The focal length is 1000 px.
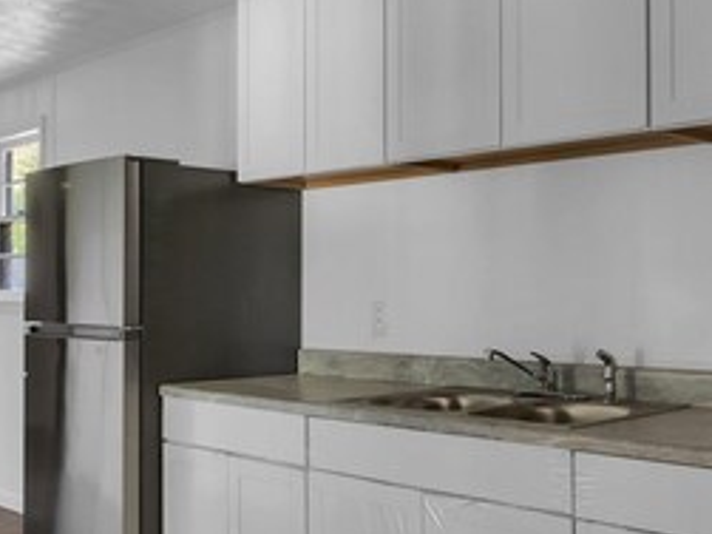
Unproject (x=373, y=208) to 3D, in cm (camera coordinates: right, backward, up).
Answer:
(7, -377, 22)

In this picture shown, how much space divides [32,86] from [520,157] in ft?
12.3

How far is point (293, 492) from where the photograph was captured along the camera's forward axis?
3.06m

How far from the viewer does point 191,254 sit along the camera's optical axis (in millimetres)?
3754

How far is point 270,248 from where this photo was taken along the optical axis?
3.99 m

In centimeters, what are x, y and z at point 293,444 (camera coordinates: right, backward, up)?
(-19, -306, -55)

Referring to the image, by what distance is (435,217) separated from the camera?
3514 millimetres

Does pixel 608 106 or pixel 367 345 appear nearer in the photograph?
pixel 608 106

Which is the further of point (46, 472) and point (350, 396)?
point (46, 472)

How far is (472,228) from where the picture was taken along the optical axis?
338 cm

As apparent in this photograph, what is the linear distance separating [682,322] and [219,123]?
2.45 metres

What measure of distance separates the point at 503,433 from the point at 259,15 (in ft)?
6.54

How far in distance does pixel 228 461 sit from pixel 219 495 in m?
0.13

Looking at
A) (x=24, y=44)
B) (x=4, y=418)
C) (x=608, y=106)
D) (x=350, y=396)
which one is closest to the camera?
(x=608, y=106)

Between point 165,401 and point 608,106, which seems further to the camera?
point 165,401

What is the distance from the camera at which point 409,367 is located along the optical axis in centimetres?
356

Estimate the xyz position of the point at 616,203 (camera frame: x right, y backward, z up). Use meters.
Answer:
(0.78, -2.93, 0.19)

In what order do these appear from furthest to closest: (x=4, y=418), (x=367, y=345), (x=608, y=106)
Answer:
1. (x=4, y=418)
2. (x=367, y=345)
3. (x=608, y=106)

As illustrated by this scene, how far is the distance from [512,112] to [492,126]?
0.08 m

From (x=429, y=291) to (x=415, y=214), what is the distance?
0.29 metres

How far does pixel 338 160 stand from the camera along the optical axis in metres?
3.39

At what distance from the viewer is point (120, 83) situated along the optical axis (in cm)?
520

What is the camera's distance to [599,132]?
8.50 feet
